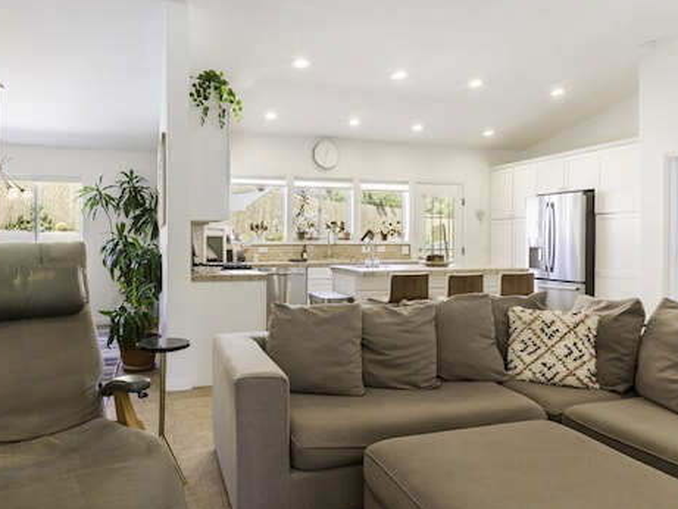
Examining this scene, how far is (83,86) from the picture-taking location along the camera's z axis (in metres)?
5.06

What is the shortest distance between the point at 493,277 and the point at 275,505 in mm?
3808

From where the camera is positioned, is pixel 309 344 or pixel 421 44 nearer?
pixel 309 344

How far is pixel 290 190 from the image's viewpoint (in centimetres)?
706

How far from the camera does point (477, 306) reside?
2.80 metres

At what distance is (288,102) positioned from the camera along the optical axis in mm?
5941

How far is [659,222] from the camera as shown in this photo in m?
5.05

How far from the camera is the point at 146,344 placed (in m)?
2.52

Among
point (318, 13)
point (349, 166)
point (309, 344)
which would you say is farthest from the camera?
point (349, 166)

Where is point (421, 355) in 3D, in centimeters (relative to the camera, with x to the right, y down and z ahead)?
(41, 50, 256)

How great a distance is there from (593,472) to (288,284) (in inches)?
141

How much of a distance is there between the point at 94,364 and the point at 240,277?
6.62 feet

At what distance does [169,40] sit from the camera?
3.83m

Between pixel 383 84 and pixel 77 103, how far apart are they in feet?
10.9

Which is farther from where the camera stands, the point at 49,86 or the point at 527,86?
the point at 527,86

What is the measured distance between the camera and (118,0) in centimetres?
371

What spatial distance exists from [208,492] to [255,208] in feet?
16.5

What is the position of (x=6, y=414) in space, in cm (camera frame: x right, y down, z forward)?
(-134, 64, 199)

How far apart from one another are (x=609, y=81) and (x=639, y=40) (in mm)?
954

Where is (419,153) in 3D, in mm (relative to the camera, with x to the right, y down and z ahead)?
(1189, -1489, 7714)

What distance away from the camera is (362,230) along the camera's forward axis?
747 centimetres

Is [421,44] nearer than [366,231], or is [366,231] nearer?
[421,44]

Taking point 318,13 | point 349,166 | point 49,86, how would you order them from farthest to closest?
1. point 349,166
2. point 49,86
3. point 318,13
